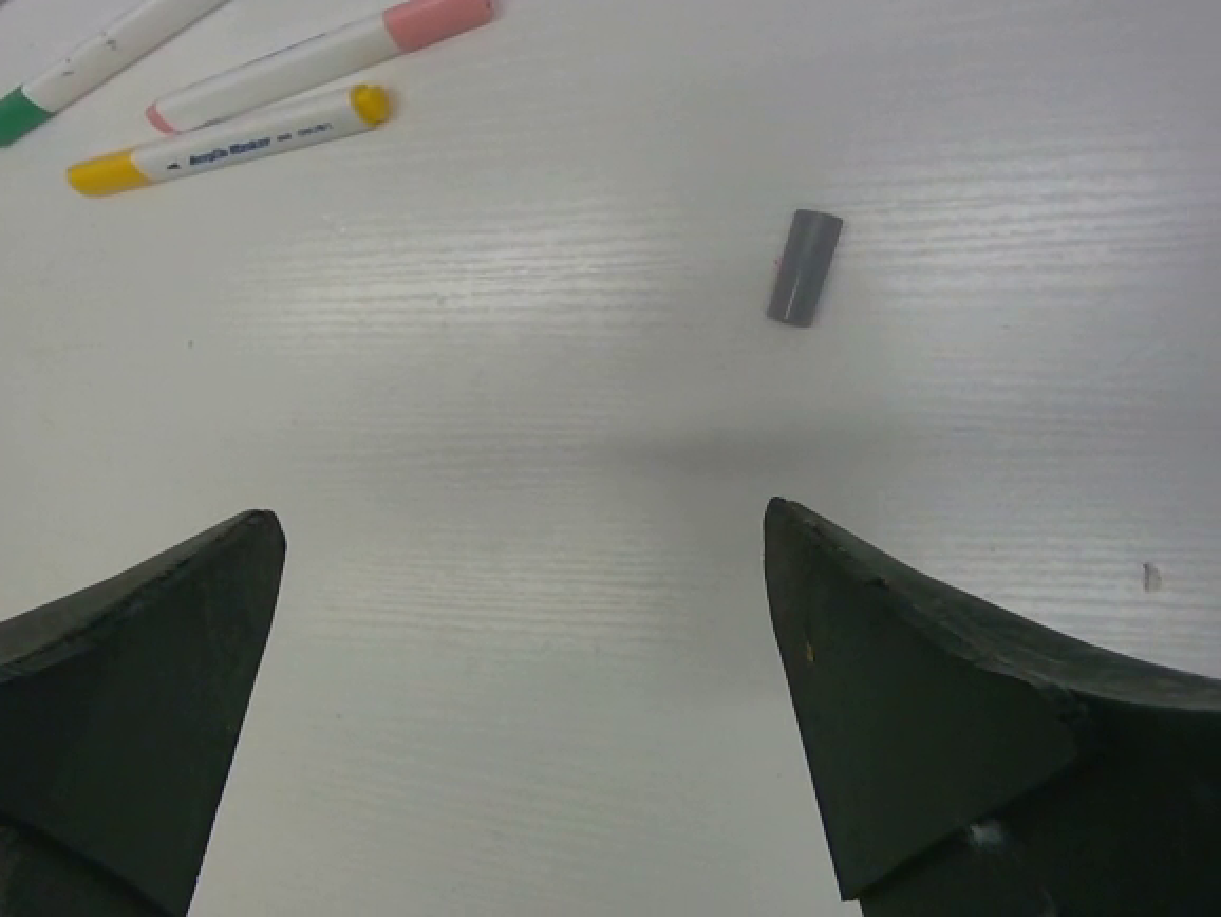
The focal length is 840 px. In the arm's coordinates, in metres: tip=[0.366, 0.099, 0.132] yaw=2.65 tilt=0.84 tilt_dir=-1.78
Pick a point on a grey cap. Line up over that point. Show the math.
Grey cap: at (814, 231)
Spot straight below the gripper: (641, 453)
Offset right in the image ≈ 0.049 m
Offset up in the image ≈ 0.061 m
Image right, in the arm's axes = (cos(yaw), sin(yaw)) = (cos(2.65), sin(2.65)) = (-0.882, 0.472)
Image up, in the arm's axes = (-sin(yaw), cos(yaw)) = (-0.472, -0.882)
Move = offset right × image right + offset up × image up = 0.049 × (-0.882, 0.472) + 0.061 × (-0.472, -0.882) = (-0.072, -0.031) m
Goal = tip + move = (0.366, 0.099) + (-0.072, -0.031) = (0.294, 0.068) m
Distance to move = √((-0.072)² + (-0.031)²) = 0.078 m
Lined up before the move (within 0.02 m)? 0.078 ≥ 0.02, so no
